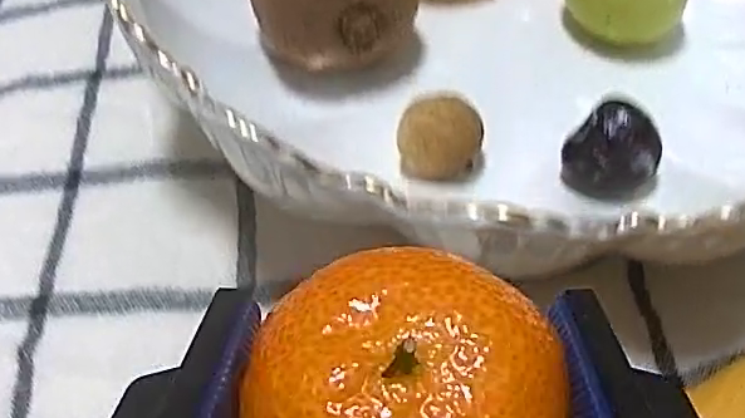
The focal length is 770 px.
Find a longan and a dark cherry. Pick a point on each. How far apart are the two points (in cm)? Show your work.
Longan: at (441, 138), depth: about 22.7 cm
Dark cherry: at (611, 151), depth: about 22.3 cm
Offset across the image: about 5.0 cm
Depth offset = 22.7 - 22.3 = 0.4 cm
Distance = sqrt(offset across the image^2 + depth offset^2) = sqrt(5.0^2 + 0.4^2) = 5.0 cm
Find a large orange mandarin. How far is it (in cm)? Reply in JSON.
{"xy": [407, 408], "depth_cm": 8.9}
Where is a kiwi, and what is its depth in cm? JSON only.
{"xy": [334, 9], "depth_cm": 24.5}
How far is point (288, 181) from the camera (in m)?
0.176
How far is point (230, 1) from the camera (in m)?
0.282
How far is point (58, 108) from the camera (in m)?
0.276
